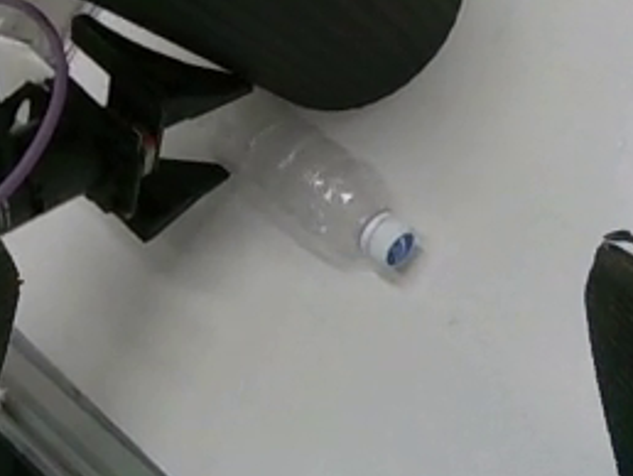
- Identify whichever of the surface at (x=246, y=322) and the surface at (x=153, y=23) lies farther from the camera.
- It's the surface at (x=246, y=322).
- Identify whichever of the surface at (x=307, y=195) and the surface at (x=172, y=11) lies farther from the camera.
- It's the surface at (x=307, y=195).
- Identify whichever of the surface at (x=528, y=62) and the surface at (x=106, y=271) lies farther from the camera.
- It's the surface at (x=106, y=271).
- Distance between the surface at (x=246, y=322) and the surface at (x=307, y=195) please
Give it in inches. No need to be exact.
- Estimated: 4 in.
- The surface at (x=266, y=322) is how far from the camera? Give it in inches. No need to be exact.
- I'd estimate 27 in.
